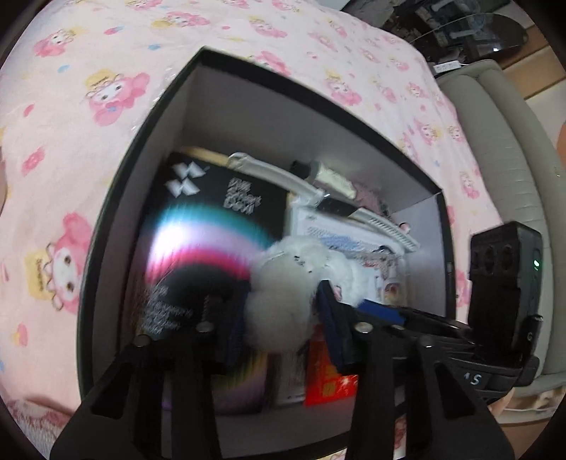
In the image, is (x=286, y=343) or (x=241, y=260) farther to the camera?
(x=241, y=260)

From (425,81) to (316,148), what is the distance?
2.574 feet

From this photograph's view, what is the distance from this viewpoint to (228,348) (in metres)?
0.070

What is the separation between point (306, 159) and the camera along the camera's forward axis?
201mm

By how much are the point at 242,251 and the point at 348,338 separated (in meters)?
0.095

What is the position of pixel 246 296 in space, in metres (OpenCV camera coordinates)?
(-0.019, 0.035, 0.111)

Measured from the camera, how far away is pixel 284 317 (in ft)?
0.364

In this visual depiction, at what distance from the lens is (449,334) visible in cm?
11.6

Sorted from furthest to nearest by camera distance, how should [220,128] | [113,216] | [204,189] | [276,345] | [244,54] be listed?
[244,54], [220,128], [204,189], [276,345], [113,216]

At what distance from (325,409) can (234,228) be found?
0.168m

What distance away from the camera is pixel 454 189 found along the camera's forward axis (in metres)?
0.393

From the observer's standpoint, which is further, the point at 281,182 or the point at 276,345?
the point at 281,182

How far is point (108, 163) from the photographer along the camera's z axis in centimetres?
14.0

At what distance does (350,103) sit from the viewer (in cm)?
32.9

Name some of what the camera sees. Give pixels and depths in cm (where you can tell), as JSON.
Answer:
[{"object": "pink cartoon-print sheet", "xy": [106, 88]}, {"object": "fluffy white plush toy", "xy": [279, 301], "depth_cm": 11.4}]

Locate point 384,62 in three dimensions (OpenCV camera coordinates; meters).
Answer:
(0.355, -0.580, 0.518)

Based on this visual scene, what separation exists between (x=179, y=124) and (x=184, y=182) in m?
0.050

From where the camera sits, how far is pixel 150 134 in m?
0.085
